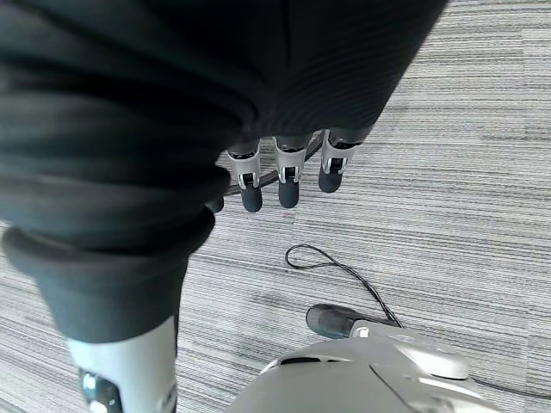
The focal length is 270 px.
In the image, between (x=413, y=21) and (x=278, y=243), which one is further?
(x=278, y=243)

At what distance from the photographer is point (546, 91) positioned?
20.54 inches

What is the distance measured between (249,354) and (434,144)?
62.4 cm

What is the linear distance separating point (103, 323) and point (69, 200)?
0.086ft

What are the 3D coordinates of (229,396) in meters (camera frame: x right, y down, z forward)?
(-0.079, 0.425, 0.656)

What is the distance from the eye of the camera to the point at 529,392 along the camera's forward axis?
468 millimetres

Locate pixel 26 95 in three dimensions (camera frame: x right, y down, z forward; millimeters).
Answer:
(-37, -19, 42)

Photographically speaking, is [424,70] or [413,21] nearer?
[413,21]

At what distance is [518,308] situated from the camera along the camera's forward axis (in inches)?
19.30

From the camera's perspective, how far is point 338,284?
61.1 cm

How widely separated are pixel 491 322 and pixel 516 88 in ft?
1.520

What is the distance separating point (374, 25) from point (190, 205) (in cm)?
5.9

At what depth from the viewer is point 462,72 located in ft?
1.891

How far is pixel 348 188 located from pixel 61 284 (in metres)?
0.602

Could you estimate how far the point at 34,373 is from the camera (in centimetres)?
86.0

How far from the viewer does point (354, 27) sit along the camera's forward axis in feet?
0.206

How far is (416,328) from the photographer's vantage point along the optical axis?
21.17 inches

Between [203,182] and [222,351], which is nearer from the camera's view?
[203,182]

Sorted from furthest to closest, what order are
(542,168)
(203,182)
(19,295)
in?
(19,295) > (542,168) > (203,182)

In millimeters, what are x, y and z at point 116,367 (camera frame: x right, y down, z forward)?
(-33, 34, 62)

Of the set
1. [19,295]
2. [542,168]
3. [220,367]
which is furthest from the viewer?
[19,295]

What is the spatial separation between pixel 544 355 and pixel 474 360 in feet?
0.365

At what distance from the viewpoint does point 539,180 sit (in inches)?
19.88
